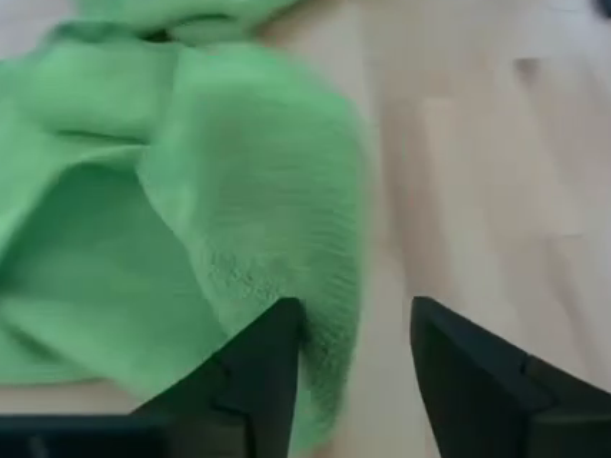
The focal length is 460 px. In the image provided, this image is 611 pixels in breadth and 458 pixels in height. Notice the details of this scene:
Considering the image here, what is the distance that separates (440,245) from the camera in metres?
0.224

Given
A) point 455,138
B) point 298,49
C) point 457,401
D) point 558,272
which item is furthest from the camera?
point 298,49

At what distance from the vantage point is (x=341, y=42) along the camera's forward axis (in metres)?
0.312

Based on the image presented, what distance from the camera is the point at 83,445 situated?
3.5cm

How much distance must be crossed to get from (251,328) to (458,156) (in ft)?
0.660

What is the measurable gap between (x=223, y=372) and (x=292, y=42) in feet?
0.938

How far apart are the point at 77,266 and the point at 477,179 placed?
20.4 cm

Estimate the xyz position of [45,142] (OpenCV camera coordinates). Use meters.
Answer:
(-0.145, -0.048, 0.261)

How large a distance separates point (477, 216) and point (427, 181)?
0.032 metres

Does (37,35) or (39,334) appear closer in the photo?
(39,334)

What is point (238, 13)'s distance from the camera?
0.302 m

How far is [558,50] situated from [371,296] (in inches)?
8.61

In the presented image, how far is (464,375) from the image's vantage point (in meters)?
0.075

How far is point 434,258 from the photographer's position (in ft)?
0.722

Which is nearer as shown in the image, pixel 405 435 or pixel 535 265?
pixel 405 435

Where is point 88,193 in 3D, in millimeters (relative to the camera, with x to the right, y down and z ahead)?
(-108, -17, 231)

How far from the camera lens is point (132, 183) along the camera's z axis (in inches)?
9.23

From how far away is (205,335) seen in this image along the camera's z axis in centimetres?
19.8

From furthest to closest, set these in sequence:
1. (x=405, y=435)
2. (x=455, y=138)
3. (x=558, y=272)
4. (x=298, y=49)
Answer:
(x=298, y=49) → (x=455, y=138) → (x=558, y=272) → (x=405, y=435)

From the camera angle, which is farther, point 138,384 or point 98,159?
point 98,159

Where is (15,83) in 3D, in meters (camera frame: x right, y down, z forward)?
(-0.175, -0.088, 0.283)

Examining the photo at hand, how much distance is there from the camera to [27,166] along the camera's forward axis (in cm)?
25.4

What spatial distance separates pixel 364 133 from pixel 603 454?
23.4cm
